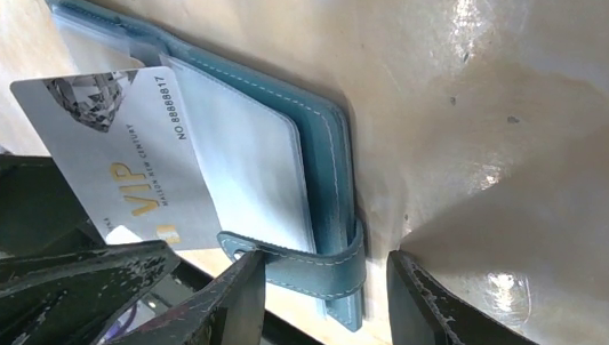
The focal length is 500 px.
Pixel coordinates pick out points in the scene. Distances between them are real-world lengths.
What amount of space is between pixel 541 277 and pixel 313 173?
0.209 ft

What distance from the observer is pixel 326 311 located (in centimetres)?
20.5

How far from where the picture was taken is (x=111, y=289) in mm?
164

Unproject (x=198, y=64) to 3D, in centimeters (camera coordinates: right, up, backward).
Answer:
(-3.1, 3.2, -15.0)

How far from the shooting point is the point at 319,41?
0.385 feet

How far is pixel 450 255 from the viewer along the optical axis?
12.7 cm

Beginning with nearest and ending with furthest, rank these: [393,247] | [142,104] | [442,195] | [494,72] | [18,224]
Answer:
[494,72], [442,195], [393,247], [142,104], [18,224]

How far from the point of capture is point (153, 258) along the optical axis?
6.62 inches

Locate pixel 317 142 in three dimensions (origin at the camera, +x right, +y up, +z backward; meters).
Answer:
(0.004, 0.008, -0.129)

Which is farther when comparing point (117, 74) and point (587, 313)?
point (117, 74)

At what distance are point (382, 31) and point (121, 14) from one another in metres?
0.119

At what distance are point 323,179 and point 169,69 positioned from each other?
6.2cm

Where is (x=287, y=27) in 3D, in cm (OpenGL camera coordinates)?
(-0.4, 3.5, -12.3)

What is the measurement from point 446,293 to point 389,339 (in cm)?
8.7

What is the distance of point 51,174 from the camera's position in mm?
187

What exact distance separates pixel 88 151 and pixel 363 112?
10.6cm

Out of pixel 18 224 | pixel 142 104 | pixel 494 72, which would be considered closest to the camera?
pixel 494 72

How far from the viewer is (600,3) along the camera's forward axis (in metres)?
0.069

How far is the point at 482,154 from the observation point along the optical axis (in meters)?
0.101

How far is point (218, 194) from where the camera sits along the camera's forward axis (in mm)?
187

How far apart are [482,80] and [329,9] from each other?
3.8 centimetres

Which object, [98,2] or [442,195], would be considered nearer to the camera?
[442,195]

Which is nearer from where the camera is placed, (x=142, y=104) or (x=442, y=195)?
(x=442, y=195)
